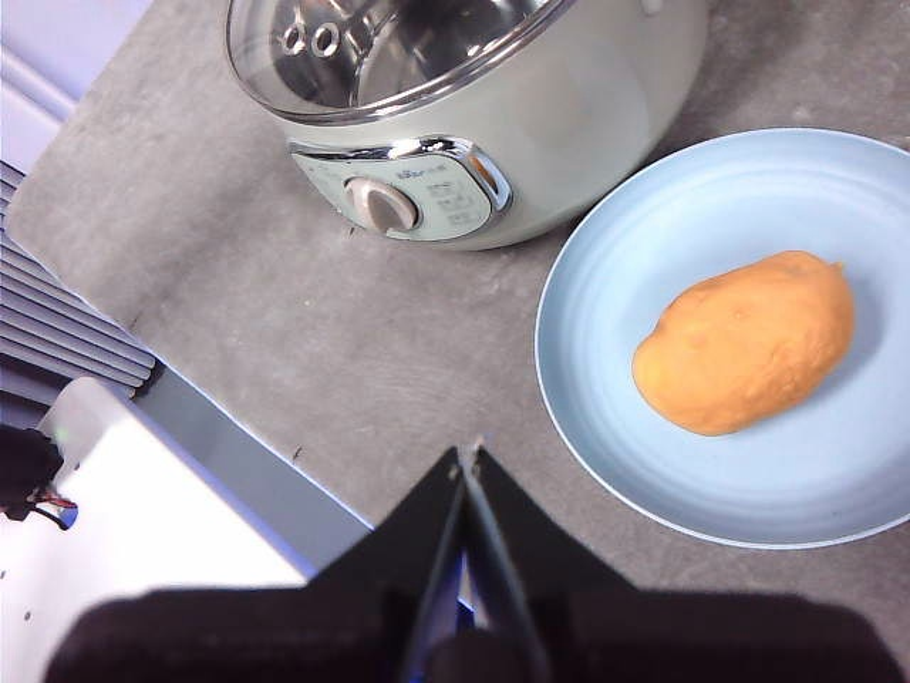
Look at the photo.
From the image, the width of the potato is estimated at 6.1 cm.
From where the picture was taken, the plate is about 34.0 cm away.
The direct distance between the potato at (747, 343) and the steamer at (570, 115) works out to 12.8 cm.
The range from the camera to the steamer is 29.4 cm.
